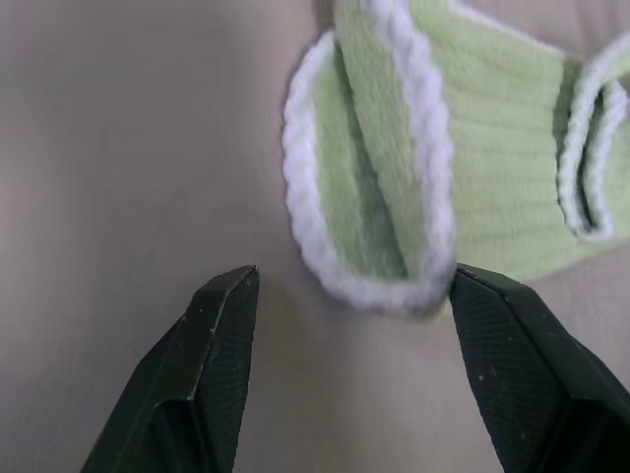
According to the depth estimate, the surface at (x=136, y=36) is 9.2 cm from the camera.
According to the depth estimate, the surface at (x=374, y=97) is 9.9 cm from the camera.
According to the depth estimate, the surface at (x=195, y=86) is 9.9 cm from the camera.
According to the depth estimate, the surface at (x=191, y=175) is 9.7 cm from the camera.
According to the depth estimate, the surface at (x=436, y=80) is 9.3 cm from the camera.
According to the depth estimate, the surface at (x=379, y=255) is 10.5 cm from the camera.
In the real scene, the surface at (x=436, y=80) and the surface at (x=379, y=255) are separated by 4.6 cm, point to point.
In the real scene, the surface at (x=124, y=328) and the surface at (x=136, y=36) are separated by 6.9 cm, point to point.
